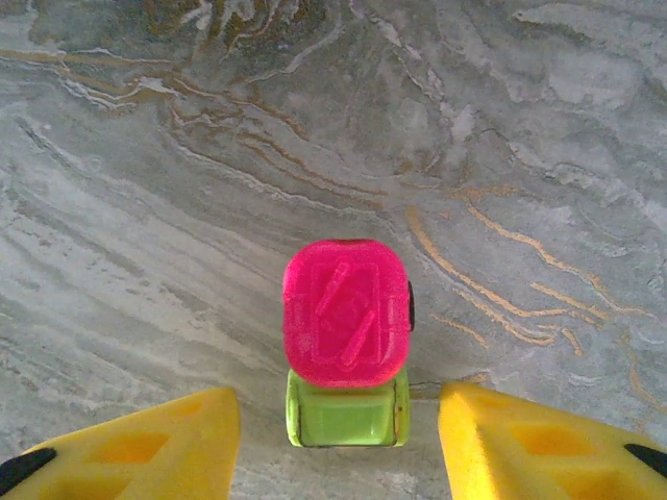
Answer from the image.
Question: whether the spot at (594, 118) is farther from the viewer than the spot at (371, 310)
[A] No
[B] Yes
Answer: [B] Yes

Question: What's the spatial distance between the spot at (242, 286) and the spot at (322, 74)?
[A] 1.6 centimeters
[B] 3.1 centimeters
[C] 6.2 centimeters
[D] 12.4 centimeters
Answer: [C] 6.2 centimeters

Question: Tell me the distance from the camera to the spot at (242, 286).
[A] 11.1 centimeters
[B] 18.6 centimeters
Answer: [A] 11.1 centimeters

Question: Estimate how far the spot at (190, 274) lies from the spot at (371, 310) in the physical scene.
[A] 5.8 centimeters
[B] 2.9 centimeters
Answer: [A] 5.8 centimeters

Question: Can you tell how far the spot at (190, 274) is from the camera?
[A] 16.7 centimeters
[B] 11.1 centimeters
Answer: [B] 11.1 centimeters

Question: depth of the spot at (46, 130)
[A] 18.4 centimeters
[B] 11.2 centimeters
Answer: [B] 11.2 centimeters

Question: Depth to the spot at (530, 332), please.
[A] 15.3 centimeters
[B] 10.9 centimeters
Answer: [B] 10.9 centimeters

